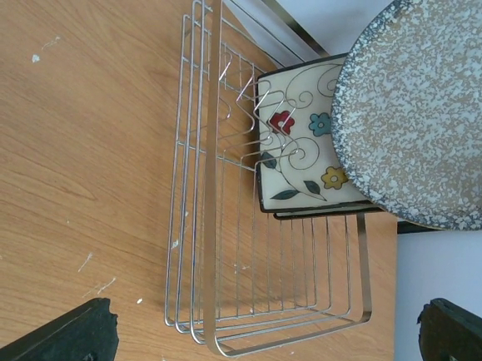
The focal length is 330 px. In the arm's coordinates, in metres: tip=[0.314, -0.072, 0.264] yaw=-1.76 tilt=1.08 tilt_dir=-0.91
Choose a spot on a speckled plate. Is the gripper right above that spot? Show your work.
Speckled plate: at (434, 103)
Spot straight below the gripper: (14, 305)
Gap right in the image ≈ 0.269 m
Gap up in the image ≈ 0.204 m
Image right, in the arm's axes = (cos(yaw), sin(yaw)) = (cos(-1.76), sin(-1.76)) = (-0.188, -0.982)
Image up, in the arm's axes = (-sin(yaw), cos(yaw)) = (0.982, -0.188)
Move = gap right * image right + gap up * image up = 0.269 * (-0.188, -0.982) + 0.204 * (0.982, -0.188) = (0.150, -0.303) m
Target = tip + move = (0.314, -0.072) + (0.150, -0.303) = (0.464, -0.375) m
Length of the move = sqrt(0.150^2 + (-0.303)^2) = 0.338 m
Lined up (within 0.02 m)? 0.338 >= 0.02, so no
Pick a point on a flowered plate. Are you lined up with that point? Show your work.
Flowered plate: at (302, 178)
Spot straight below the gripper: (14, 305)
Gap right in the image ≈ 0.269 m
Gap up in the image ≈ 0.159 m
Image right, in the arm's axes = (cos(yaw), sin(yaw)) = (cos(-1.76), sin(-1.76)) = (-0.188, -0.982)
Image up, in the arm's axes = (-sin(yaw), cos(yaw)) = (0.982, -0.188)
Move = gap right * image right + gap up * image up = 0.269 * (-0.188, -0.982) + 0.159 * (0.982, -0.188) = (0.106, -0.294) m
Target = tip + move = (0.314, -0.072) + (0.106, -0.294) = (0.420, -0.366) m
Length of the move = sqrt(0.106^2 + (-0.294)^2) = 0.313 m
Lined up (within 0.02 m)? 0.313 >= 0.02, so no
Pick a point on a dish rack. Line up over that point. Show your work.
Dish rack: at (258, 282)
Spot straight below the gripper: (14, 305)
Gap right in the image ≈ 0.284 m
Gap up in the image ≈ 0.028 m
Image right, in the arm's axes = (cos(yaw), sin(yaw)) = (cos(-1.76), sin(-1.76)) = (-0.188, -0.982)
Image up, in the arm's axes = (-sin(yaw), cos(yaw)) = (0.982, -0.188)
Move = gap right * image right + gap up * image up = 0.284 * (-0.188, -0.982) + 0.028 * (0.982, -0.188) = (-0.026, -0.284) m
Target = tip + move = (0.314, -0.072) + (-0.026, -0.284) = (0.288, -0.356) m
Length of the move = sqrt((-0.026)^2 + (-0.284)^2) = 0.285 m
Lined up already (within 0.02 m)? 0.285 >= 0.02, so no
